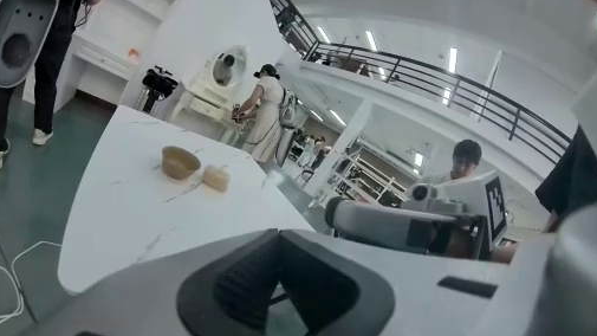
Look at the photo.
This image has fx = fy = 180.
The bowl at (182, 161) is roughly 10.9 centimeters across.
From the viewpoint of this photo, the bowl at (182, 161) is 49.4 centimeters away.
